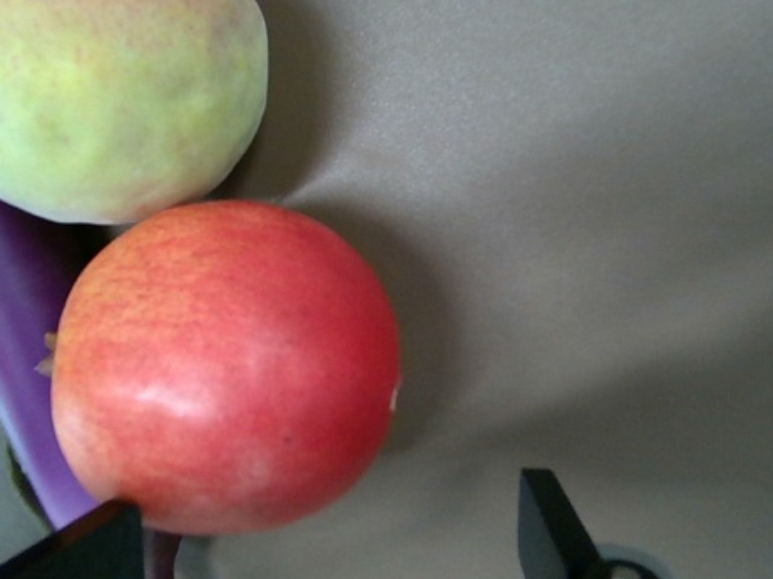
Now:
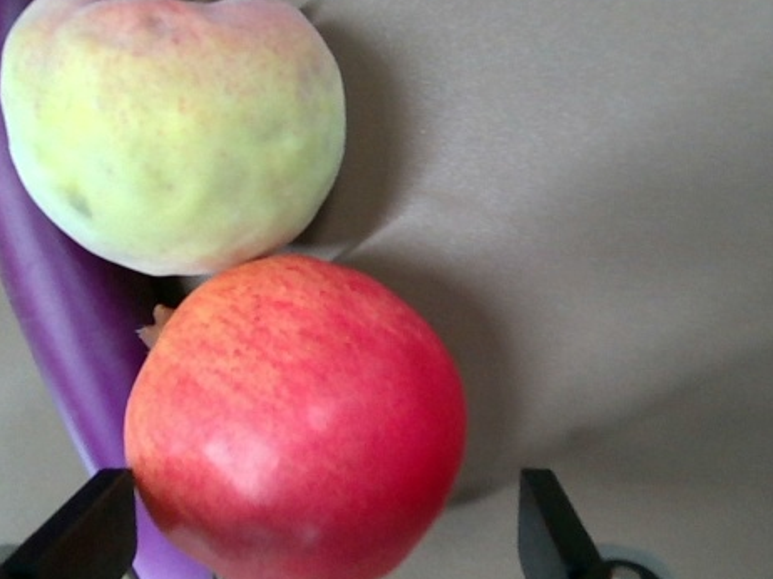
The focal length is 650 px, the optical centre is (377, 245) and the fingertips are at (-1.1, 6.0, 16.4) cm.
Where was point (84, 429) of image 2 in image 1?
out of view
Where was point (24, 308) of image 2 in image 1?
out of view
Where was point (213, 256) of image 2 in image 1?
[116, 210]
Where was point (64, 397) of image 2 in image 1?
out of view
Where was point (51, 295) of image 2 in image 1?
out of view
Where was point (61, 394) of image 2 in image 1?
out of view
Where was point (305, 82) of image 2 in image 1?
[220, 37]
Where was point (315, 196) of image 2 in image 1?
[229, 154]
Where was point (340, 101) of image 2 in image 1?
[262, 54]
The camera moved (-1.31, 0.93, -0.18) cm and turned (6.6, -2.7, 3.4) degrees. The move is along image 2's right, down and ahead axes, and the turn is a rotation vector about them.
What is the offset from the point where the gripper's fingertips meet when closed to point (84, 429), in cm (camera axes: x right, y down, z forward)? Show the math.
Match in image 1: out of view, so can't triangulate
Depth by eye ≈ 18.4 cm
Right of the camera = (x − centre x) × depth / focal length = (84 − 377) × 18.4 / 650 = -8.3 cm
Down from the camera = (y − centre y) × depth / focal length = (429 − 245) × 18.4 / 650 = 5.2 cm
Offset = (right, down, depth) − fingertips = (-8.3, 5.2, 18.4) − (-1.1, 6.0, 16.4) = (-7.2, -0.8, 2.0) cm
If I closed now, would that point be between the fingertips? no
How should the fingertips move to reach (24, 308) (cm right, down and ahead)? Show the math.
Match in image 1: out of view, so can't triangulate
Depth by eye ≈ 18.6 cm
Right of the camera = (x − centre x) × depth / focal length = (24 − 377) × 18.6 / 650 = -10.1 cm
Down from the camera = (y − centre y) × depth / focal length = (308 − 245) × 18.6 / 650 = 1.8 cm
Offset = (right, down, depth) − fingertips = (-10.1, 1.8, 18.6) − (-1.1, 6.0, 16.4) = (-9.0, -4.2, 2.2) cm
If I closed now, would that point be between the fingertips? no
